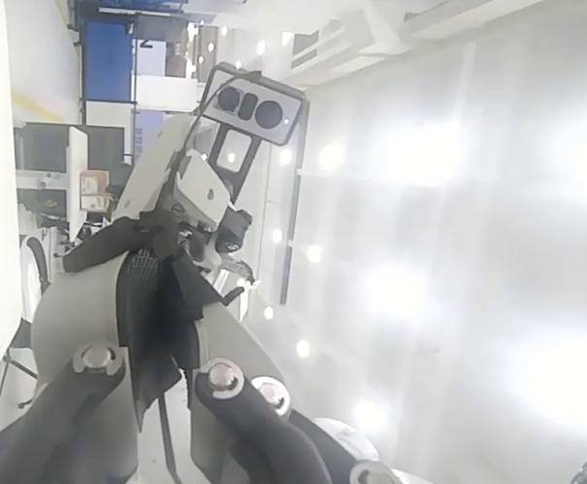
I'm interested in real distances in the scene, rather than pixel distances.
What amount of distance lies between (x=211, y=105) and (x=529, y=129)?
4.900 metres

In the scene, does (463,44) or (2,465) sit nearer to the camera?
(2,465)

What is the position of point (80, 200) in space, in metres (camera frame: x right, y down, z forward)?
(-1.176, -0.235, 2.168)

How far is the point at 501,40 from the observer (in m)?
4.986

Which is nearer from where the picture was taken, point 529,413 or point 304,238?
point 529,413

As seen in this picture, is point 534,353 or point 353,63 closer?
point 534,353

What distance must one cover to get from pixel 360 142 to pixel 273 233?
1.822 metres

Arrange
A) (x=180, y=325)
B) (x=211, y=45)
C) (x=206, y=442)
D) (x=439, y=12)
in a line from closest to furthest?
(x=206, y=442) → (x=180, y=325) → (x=439, y=12) → (x=211, y=45)

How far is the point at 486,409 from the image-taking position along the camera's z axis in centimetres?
456.5

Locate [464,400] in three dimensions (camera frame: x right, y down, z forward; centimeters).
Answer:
(152.6, 155.4, 471.4)

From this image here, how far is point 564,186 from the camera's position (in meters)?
4.415

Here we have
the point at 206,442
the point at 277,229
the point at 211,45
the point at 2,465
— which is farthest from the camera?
the point at 277,229

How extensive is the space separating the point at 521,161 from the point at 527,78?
2.496ft

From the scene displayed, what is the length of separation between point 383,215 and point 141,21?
3821 mm

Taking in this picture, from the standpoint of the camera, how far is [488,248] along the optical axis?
187.47 inches

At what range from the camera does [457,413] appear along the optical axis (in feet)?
15.566

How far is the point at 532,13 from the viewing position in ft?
15.843

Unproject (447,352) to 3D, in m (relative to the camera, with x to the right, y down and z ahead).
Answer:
(1.425, 1.138, 4.911)

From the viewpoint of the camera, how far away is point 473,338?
4.756 m

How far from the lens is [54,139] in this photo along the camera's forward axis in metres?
2.326

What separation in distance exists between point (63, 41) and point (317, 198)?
3.876 m

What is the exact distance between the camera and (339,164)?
6286 mm

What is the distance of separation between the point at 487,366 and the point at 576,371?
656 millimetres
